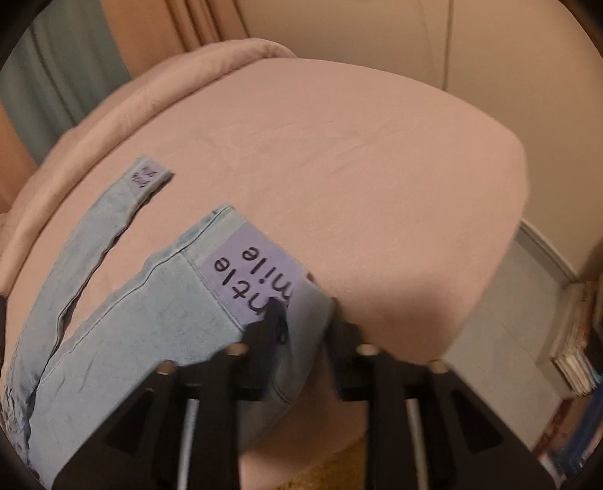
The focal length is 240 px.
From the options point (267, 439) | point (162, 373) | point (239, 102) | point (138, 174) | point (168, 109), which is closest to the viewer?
point (162, 373)

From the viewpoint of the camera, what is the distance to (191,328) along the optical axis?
13.1cm

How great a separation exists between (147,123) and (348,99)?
444 millimetres

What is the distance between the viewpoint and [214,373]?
0.06 meters

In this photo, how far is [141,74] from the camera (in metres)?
0.73

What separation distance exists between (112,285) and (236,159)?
17.5 centimetres

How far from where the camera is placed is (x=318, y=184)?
0.18 m

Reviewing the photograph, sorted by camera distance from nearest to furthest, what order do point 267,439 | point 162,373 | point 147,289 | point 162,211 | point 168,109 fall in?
point 162,373 → point 267,439 → point 147,289 → point 162,211 → point 168,109

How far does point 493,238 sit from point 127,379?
11.18 inches

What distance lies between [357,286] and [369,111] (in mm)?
210

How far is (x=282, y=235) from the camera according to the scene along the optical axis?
160 millimetres

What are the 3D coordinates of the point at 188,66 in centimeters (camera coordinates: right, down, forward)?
(-30.1, -47.0, 43.4)

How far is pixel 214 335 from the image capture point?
126 millimetres

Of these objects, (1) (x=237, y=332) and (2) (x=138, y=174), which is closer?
(1) (x=237, y=332)

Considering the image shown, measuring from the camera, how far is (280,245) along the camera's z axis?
0.16 meters

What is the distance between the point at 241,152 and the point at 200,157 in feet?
0.19

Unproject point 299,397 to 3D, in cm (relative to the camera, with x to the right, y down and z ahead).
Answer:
(-0.1, 7.9, 10.4)

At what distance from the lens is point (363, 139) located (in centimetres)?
20.5

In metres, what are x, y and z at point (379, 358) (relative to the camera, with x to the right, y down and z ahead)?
(0.026, 0.039, 0.071)

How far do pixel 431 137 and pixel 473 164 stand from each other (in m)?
0.05

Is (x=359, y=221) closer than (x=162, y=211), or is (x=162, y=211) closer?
(x=359, y=221)

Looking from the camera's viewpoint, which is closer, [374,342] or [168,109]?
[374,342]

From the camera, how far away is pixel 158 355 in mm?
124
